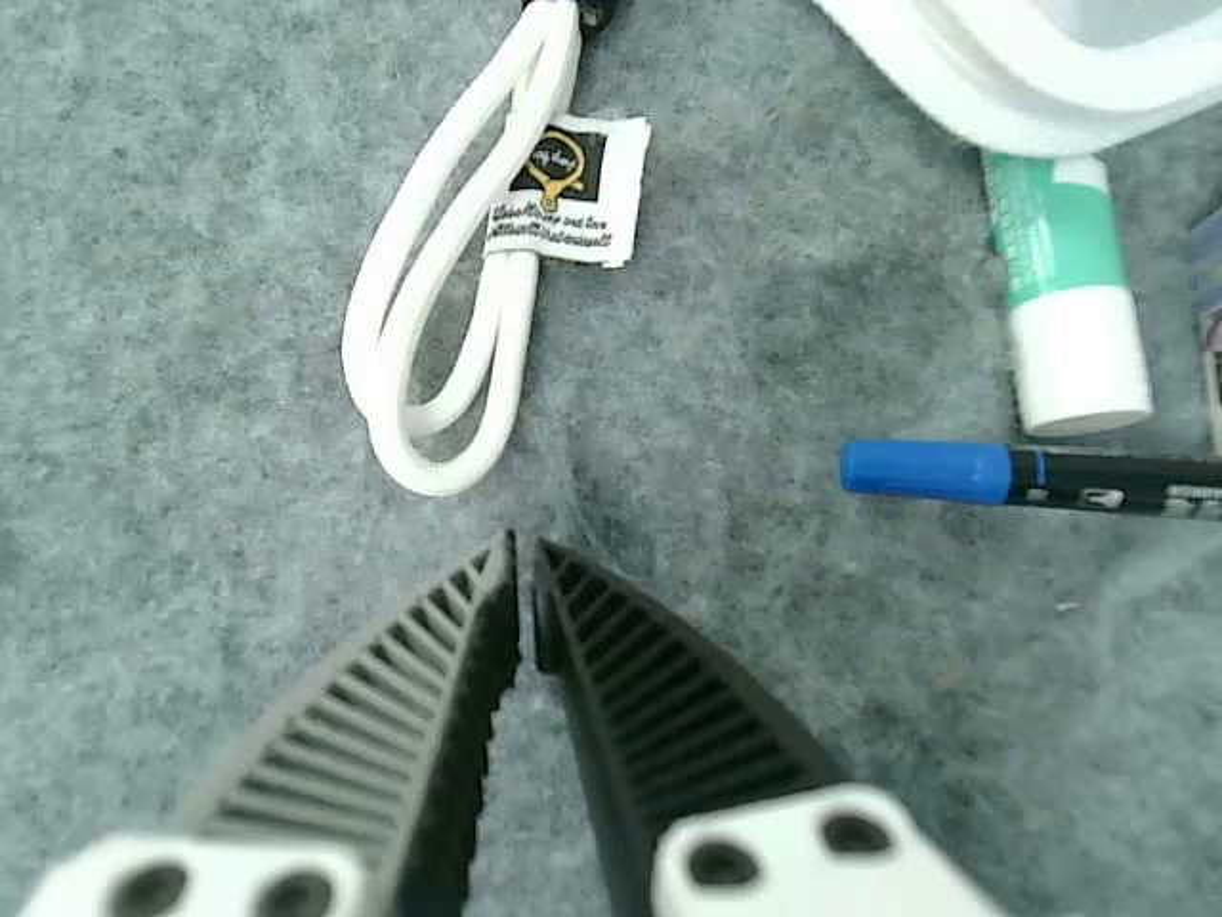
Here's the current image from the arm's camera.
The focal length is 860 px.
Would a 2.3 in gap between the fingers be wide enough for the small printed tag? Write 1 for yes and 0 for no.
1
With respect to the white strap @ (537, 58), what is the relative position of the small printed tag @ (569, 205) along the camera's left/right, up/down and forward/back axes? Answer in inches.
0.2 in right, 1.1 in down, 0.0 in back
